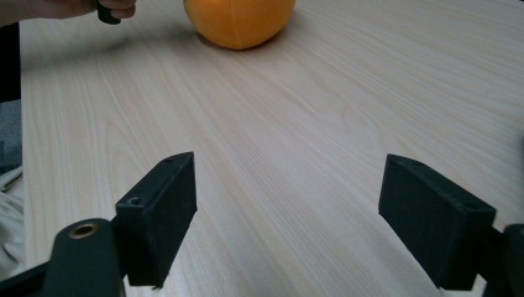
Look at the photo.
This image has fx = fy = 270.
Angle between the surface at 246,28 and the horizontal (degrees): 78
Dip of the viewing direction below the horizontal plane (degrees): 48
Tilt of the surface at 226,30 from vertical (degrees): 17
